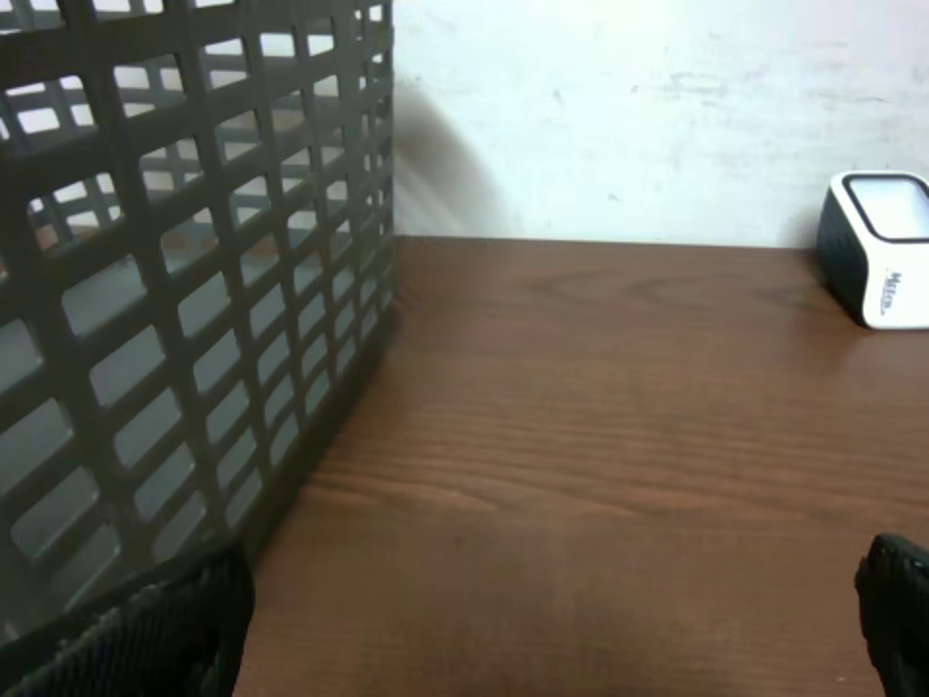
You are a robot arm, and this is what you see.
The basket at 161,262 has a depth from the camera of 19 centimeters.
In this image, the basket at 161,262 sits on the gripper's left.
